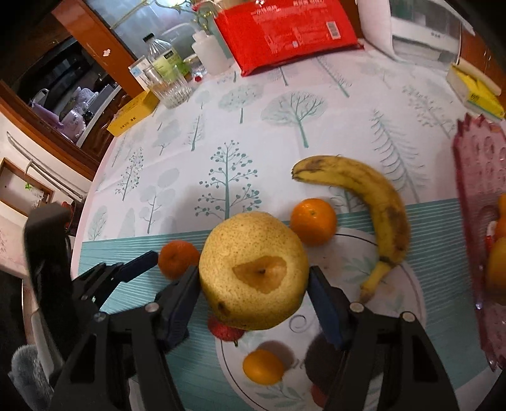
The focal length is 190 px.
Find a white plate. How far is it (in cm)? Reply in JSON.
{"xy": [347, 260], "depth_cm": 15.5}
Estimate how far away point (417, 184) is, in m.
0.15
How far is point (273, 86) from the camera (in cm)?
28.2
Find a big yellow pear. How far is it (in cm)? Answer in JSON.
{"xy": [253, 266], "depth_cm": 9.8}
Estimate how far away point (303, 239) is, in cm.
15.5
